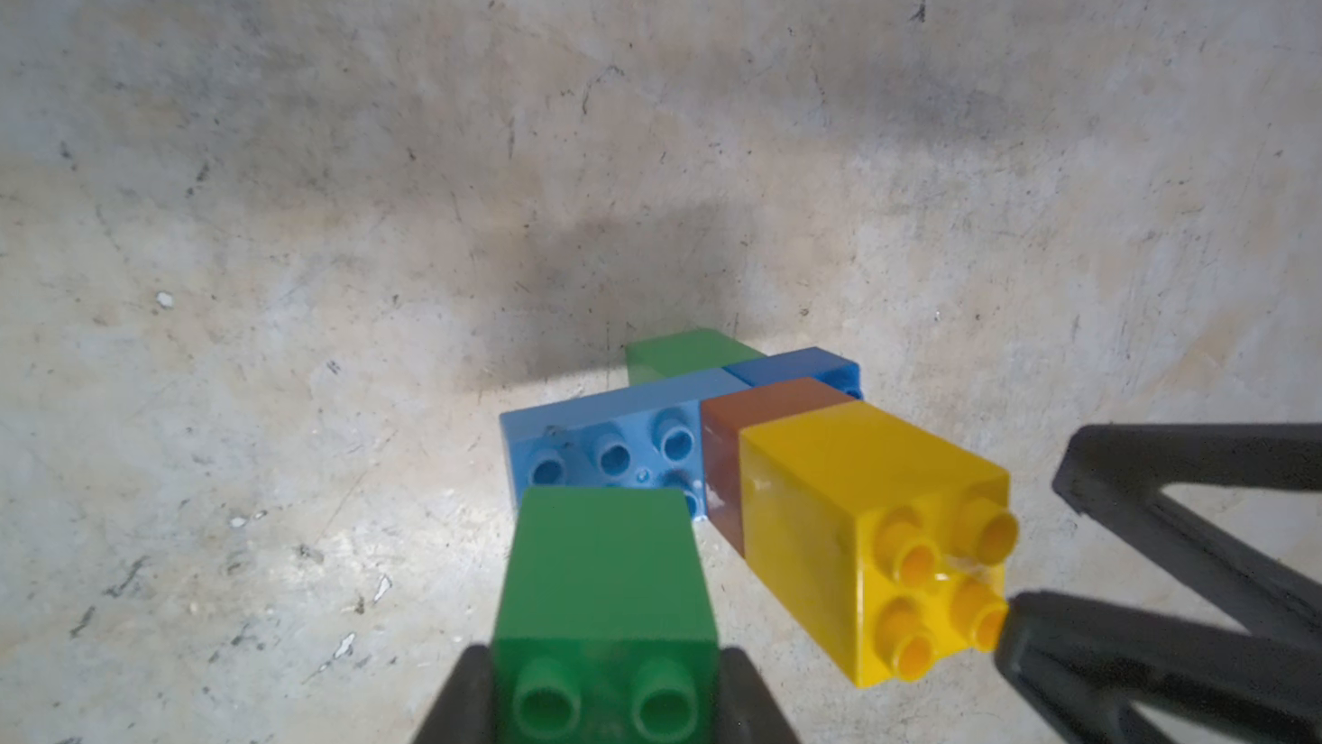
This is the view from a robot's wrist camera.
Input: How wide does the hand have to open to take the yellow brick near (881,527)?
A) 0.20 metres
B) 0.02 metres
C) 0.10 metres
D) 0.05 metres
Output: D
